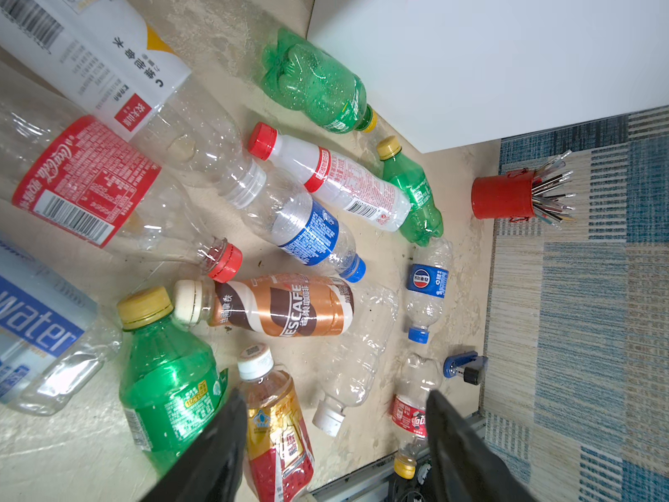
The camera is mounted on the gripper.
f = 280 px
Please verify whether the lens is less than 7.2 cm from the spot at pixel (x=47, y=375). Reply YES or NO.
NO
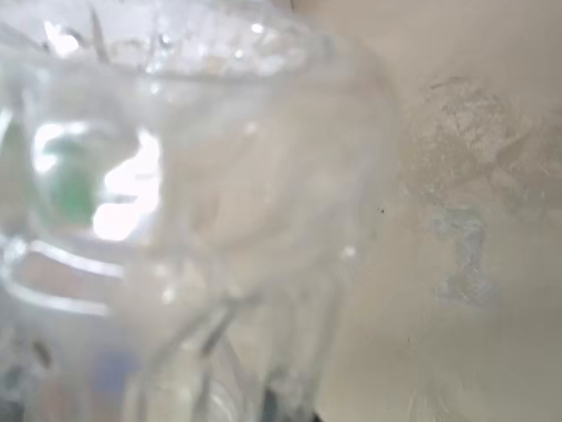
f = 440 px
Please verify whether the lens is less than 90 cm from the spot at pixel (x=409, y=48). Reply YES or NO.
YES
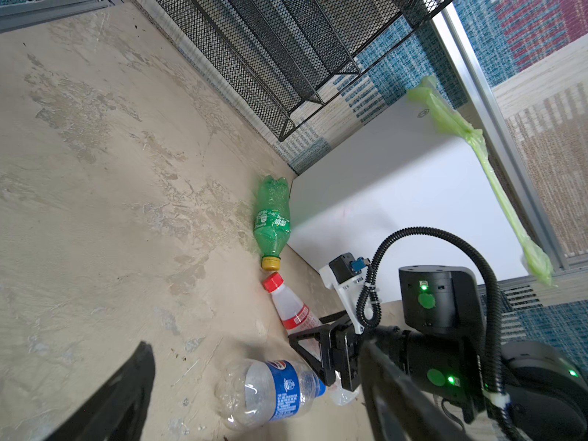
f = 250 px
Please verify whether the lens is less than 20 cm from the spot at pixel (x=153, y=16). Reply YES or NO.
NO
